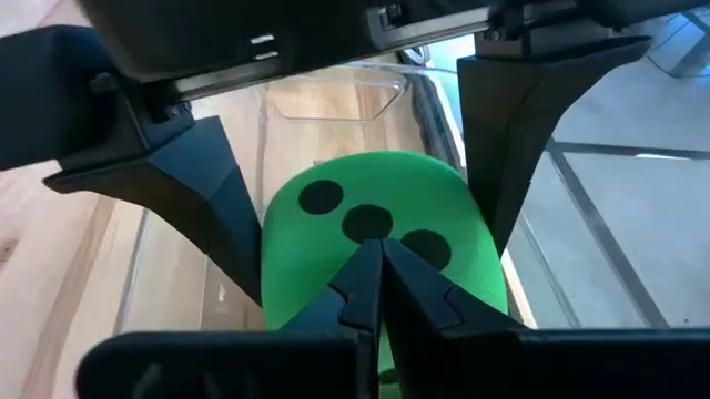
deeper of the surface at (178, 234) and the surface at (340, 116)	the surface at (340, 116)
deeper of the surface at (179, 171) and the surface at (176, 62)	the surface at (179, 171)
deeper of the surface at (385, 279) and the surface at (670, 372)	the surface at (385, 279)
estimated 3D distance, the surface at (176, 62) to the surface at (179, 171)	3.7 cm
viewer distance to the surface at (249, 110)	30.8 cm
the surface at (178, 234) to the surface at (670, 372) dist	24.0 cm
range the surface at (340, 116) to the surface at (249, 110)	7.8 cm
